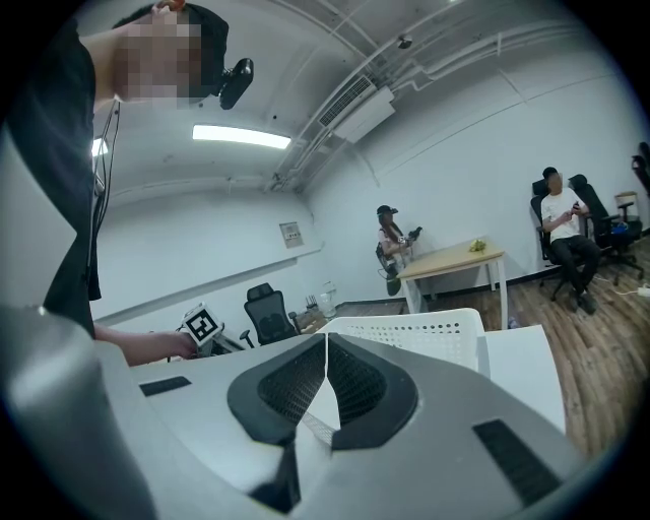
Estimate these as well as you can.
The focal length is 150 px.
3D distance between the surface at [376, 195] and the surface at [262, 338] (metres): 2.64
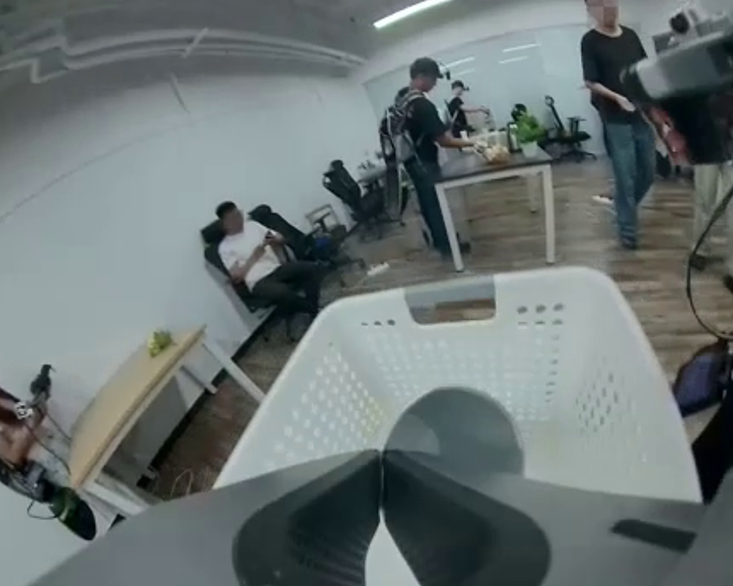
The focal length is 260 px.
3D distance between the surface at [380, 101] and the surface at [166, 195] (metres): 4.30
